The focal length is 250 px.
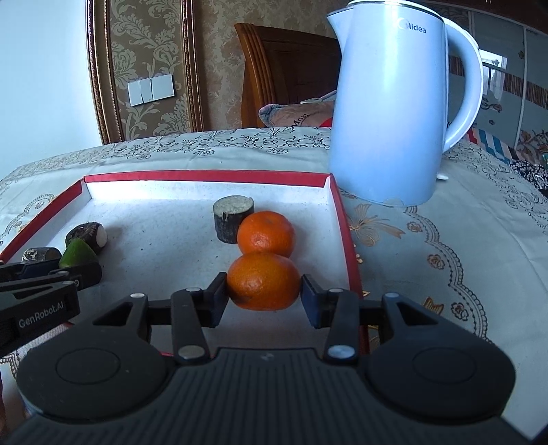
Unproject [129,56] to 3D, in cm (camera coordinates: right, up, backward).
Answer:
(-46.5, 54.7, -65.3)

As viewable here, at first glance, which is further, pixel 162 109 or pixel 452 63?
pixel 452 63

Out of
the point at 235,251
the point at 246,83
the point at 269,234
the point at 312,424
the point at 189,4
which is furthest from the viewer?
the point at 246,83

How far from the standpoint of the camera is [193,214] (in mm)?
249

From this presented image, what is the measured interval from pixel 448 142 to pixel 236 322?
31.4cm

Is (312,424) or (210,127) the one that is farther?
(210,127)

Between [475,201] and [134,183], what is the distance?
1.438 feet

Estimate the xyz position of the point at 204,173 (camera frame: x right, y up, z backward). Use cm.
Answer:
(-6.4, 4.6, -26.1)

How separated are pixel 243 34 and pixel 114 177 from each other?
37.92 inches

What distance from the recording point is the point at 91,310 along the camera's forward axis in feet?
0.493

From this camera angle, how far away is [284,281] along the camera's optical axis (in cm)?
12.3

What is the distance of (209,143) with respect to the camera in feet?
1.465

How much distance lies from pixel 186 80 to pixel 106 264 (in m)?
0.874

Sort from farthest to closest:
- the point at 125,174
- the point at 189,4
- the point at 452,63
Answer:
the point at 452,63 > the point at 189,4 > the point at 125,174

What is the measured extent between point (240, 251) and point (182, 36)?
3.062 feet

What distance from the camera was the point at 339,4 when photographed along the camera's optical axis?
4.065 ft

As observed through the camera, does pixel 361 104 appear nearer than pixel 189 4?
Yes

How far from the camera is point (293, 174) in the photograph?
0.249 meters

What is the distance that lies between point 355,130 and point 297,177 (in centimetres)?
8.6

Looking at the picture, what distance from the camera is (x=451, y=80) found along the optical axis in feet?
7.178

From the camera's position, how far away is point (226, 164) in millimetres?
358

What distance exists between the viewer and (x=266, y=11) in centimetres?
96.0

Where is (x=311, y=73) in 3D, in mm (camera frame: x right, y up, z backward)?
(241, 752, -1180)
